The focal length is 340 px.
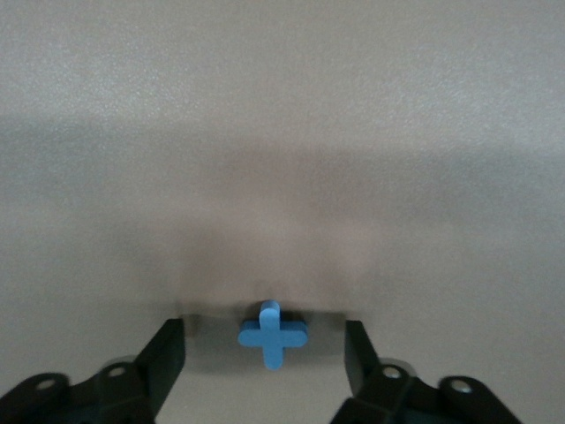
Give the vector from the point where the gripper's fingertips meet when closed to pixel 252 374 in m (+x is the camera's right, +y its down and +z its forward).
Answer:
(-0.005, 0.012, -0.005)

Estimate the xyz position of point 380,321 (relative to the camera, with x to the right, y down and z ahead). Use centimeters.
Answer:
(4.3, 4.7, 15.4)

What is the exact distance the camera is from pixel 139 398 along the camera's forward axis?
0.296ft

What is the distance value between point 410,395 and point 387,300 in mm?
52

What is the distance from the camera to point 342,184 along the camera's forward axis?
0.458 feet

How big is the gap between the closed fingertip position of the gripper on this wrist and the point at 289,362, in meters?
0.015

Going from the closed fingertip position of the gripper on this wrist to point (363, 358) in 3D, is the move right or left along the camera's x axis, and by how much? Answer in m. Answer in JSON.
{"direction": "right", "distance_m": 0.038}

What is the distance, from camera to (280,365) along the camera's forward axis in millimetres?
149

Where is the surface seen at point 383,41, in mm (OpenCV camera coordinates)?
(37, -65, 128)

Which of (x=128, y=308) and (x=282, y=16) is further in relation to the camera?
(x=128, y=308)

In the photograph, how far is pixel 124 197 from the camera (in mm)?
140

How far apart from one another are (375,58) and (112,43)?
9.9 cm

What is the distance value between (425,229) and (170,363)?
11.9 centimetres

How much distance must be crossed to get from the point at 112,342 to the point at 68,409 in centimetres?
5.6

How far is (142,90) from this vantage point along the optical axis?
131mm

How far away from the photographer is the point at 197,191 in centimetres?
14.0

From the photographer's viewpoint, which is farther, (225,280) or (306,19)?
(225,280)

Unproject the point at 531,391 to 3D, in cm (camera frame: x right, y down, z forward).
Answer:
(11.8, 8.4, 16.3)

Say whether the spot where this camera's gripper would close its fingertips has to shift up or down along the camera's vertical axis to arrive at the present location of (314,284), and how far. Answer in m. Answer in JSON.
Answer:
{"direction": "up", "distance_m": 0.032}

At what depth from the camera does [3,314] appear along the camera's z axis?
15.1 centimetres

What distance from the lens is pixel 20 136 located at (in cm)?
13.4

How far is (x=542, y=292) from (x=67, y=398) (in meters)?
0.189

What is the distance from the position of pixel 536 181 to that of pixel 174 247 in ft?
0.504

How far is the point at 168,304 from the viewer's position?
0.495 feet

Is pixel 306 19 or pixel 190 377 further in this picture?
pixel 190 377
